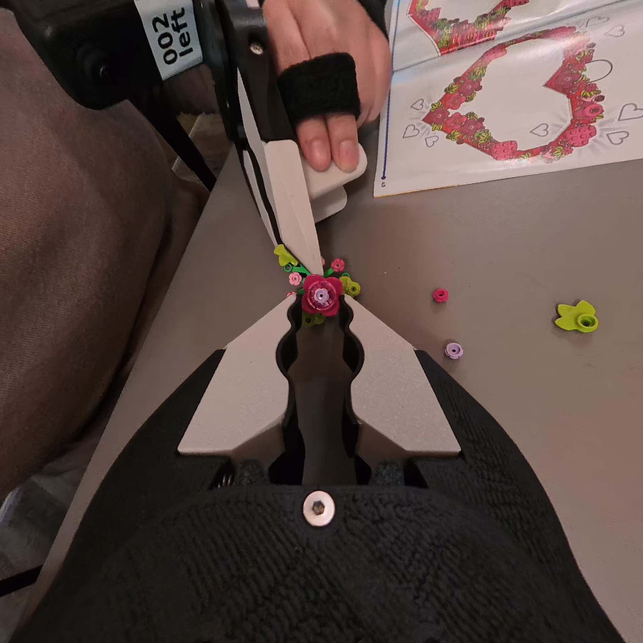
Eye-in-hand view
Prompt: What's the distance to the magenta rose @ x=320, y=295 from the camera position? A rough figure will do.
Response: About 14 cm.

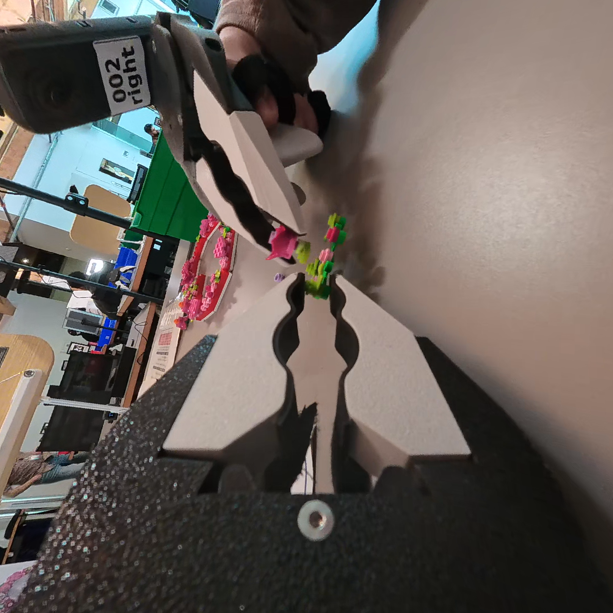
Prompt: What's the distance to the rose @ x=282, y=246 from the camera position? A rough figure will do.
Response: About 16 cm.

